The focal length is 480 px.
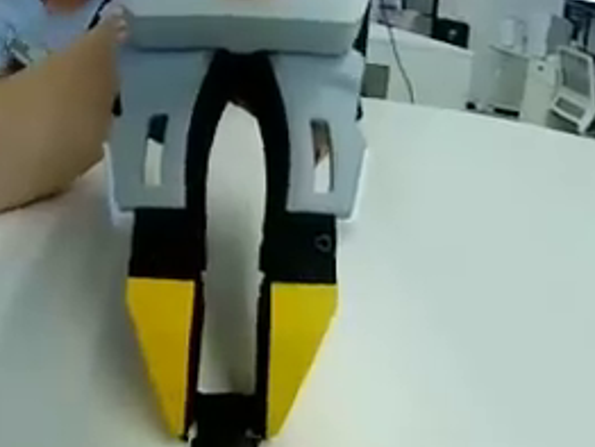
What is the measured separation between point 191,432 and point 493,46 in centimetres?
473.1

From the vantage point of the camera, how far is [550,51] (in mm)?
3235

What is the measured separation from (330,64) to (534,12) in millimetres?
4961

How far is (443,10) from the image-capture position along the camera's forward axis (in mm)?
4599

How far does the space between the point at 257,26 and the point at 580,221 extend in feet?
1.111

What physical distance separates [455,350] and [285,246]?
11.1cm

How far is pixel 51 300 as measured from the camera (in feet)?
0.625

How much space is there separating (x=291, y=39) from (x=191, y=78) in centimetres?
3.1

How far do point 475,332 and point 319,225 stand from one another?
0.121m

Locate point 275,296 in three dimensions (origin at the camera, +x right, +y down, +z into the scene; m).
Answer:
(-0.005, 0.018, 0.119)

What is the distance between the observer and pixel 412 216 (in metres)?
0.308

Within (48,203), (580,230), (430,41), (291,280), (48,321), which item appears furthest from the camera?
(430,41)

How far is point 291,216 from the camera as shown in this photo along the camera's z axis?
12.6 centimetres

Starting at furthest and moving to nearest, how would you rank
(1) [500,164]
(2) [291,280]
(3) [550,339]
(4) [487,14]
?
(4) [487,14], (1) [500,164], (3) [550,339], (2) [291,280]

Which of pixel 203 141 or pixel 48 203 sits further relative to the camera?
pixel 48 203

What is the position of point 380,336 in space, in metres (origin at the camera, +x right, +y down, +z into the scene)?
(0.036, 0.047, 0.197)

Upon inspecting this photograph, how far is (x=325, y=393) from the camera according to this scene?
16.4 centimetres

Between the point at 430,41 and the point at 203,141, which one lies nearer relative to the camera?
the point at 203,141

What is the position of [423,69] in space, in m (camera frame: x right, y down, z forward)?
(0.560, -0.677, 1.968)

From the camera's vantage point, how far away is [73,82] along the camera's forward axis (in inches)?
9.30

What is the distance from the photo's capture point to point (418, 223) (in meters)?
0.301

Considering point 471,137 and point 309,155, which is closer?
point 309,155

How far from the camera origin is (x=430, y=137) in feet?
1.627
